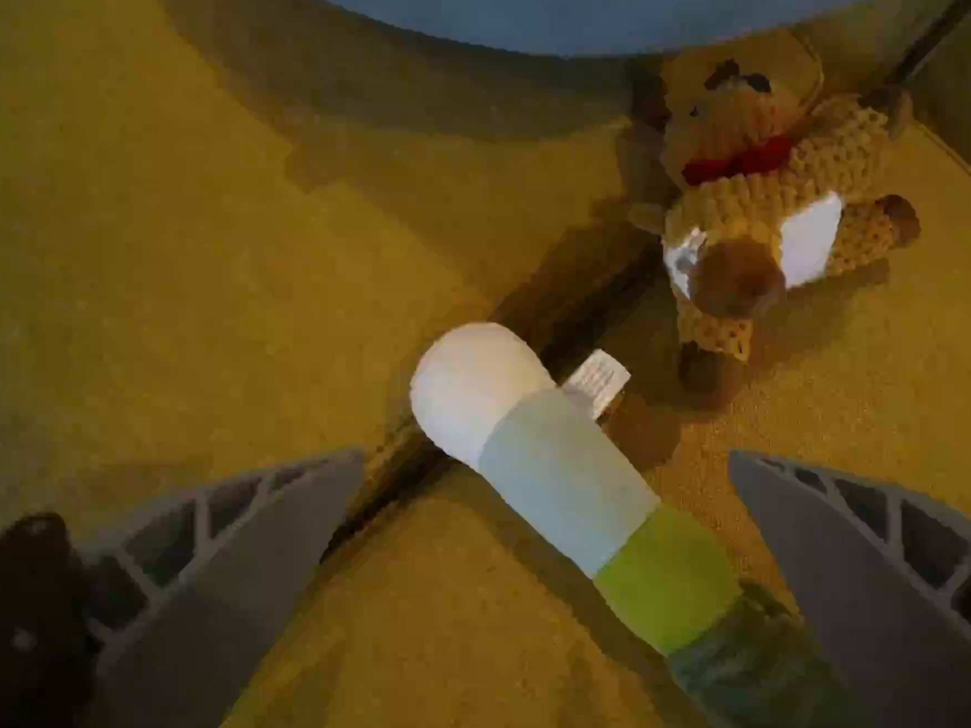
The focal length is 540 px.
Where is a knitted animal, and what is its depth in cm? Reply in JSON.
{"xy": [780, 205], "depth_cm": 21.2}
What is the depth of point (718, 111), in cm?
24.5
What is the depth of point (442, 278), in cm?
24.9
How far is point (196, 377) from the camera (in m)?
0.207
